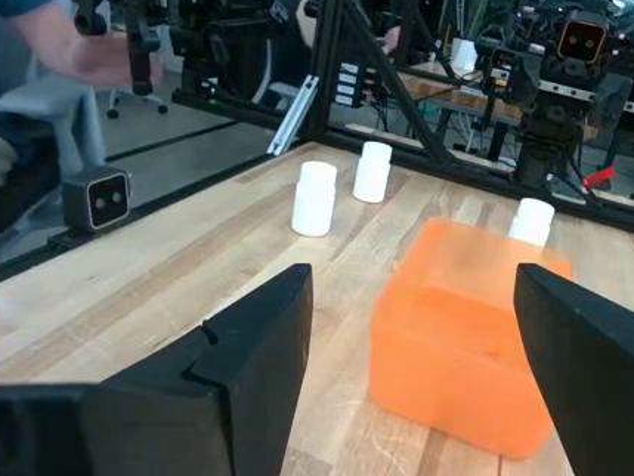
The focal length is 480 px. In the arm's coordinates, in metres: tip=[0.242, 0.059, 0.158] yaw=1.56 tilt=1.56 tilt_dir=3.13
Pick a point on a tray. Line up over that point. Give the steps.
Tray: pixel (464, 320)
Where the gripper would land: below the picture
Error right in the picture ≈ 0.088 m
Error up in the picture ≈ 0.257 m
Picture right, in the arm's axes = (cos(yaw), sin(yaw)) = (cos(1.56), sin(1.56)) = (0.011, 1.000)
Picture up, in the arm's axes = (-sin(yaw), cos(yaw)) = (-1.000, 0.011)
Move = error right × picture right + error up × picture up = 0.088 × (0.011, 1.000) + 0.257 × (-1.000, 0.011) = (-0.256, 0.091) m
Target = tip + move = (0.242, 0.059) + (-0.256, 0.091) = (-0.014, 0.150) m
Length of the move = √((-0.256)² + 0.091²) = 0.272 m
Lined up to begin with (within 0.02 m)? 0.272 ≥ 0.02, so no
